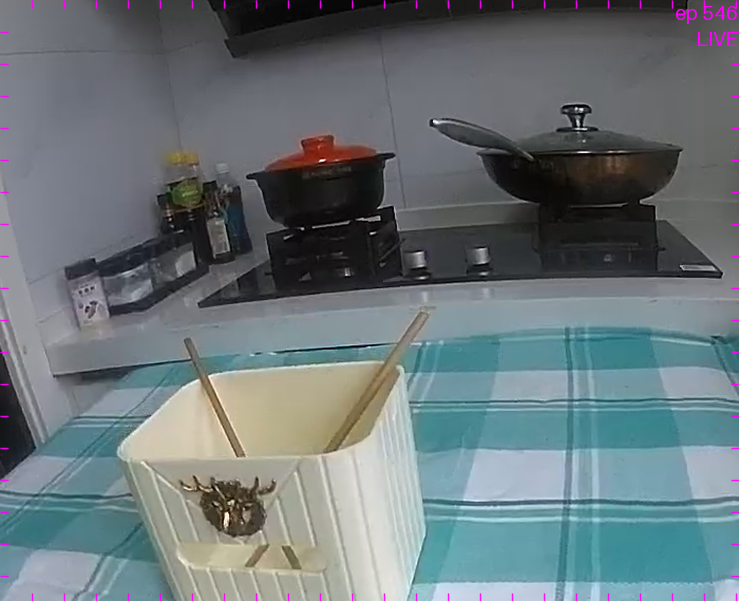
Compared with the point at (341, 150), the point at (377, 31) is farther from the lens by 189mm.
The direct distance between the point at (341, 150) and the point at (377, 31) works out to 365mm.
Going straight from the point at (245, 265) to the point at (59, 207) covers 389mm.
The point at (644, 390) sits 596mm from the camera.
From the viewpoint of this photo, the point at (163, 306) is 1034mm away.
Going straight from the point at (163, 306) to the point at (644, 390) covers 752mm.
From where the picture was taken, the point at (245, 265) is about 1264mm away.
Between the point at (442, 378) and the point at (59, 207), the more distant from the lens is the point at (59, 207).
